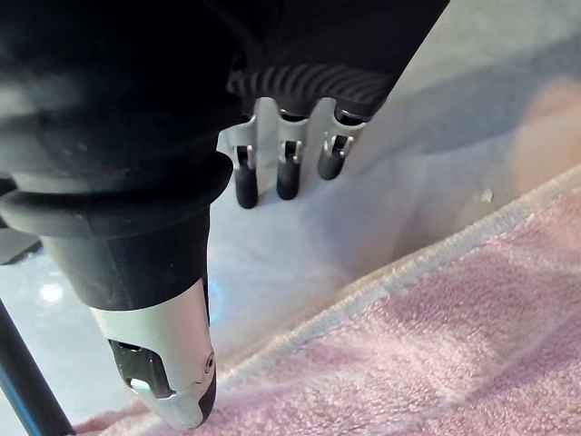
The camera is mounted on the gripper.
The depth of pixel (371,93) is 81 millimetres.
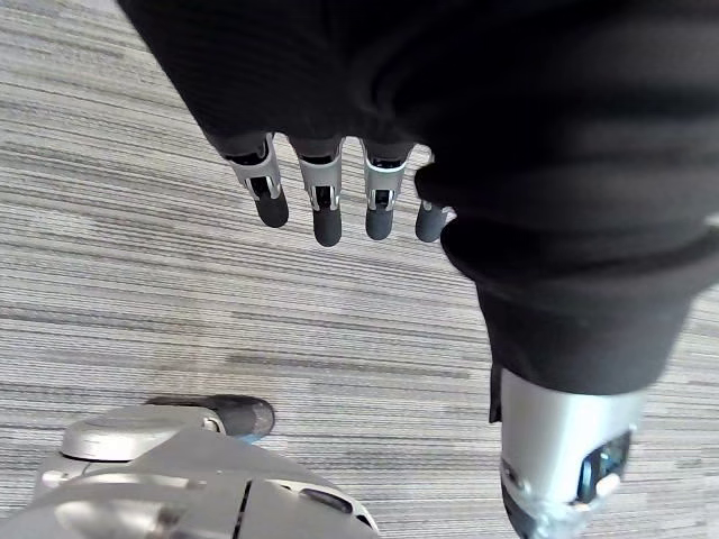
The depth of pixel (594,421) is 77 millimetres.
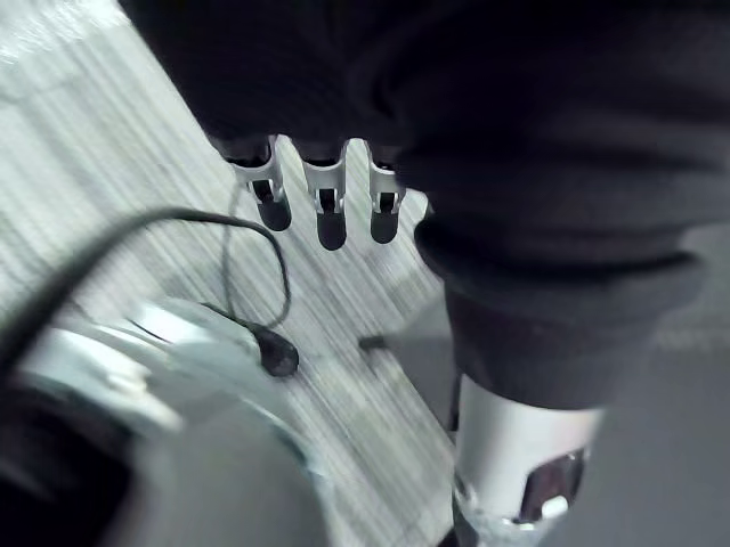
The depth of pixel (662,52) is 39 millimetres.
